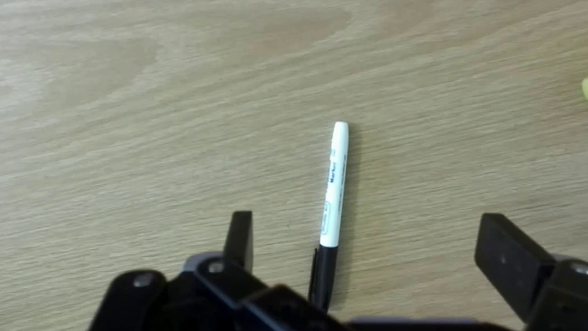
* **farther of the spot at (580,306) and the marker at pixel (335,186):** marker at pixel (335,186)
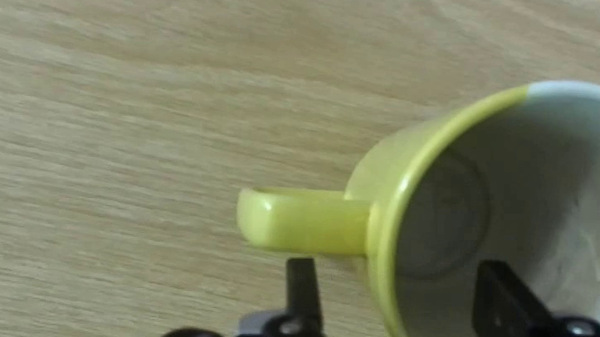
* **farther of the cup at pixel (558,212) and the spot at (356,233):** cup at pixel (558,212)
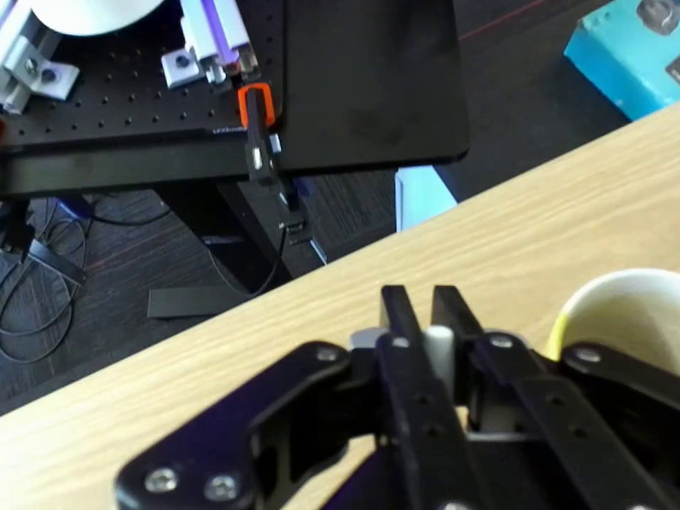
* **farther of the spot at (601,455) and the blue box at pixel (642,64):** blue box at pixel (642,64)
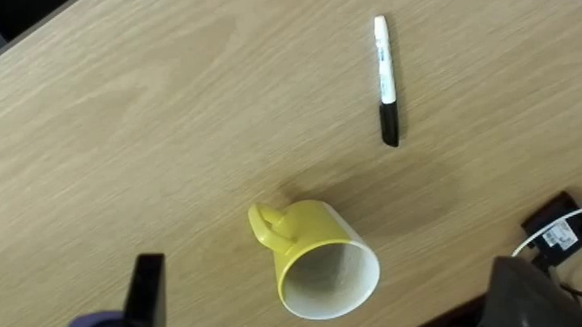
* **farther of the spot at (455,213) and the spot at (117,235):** spot at (455,213)
